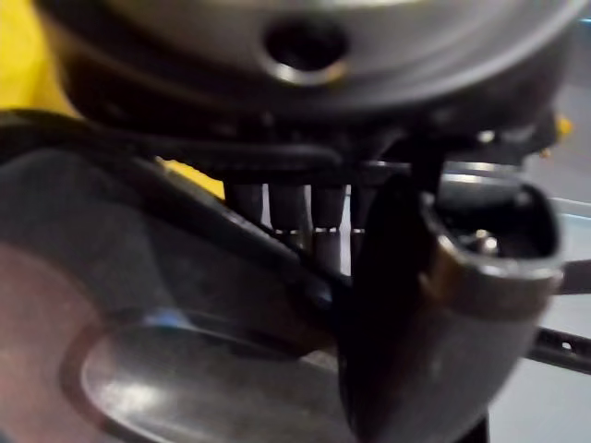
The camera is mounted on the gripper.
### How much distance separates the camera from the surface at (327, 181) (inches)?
3.4 inches

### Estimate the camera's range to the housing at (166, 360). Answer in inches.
3.8 inches

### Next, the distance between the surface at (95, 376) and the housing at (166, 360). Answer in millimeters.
24 millimeters

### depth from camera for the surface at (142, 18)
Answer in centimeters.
4.0 centimeters

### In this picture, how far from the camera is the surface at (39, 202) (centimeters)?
8.2 centimeters

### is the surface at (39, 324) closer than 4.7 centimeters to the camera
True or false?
false

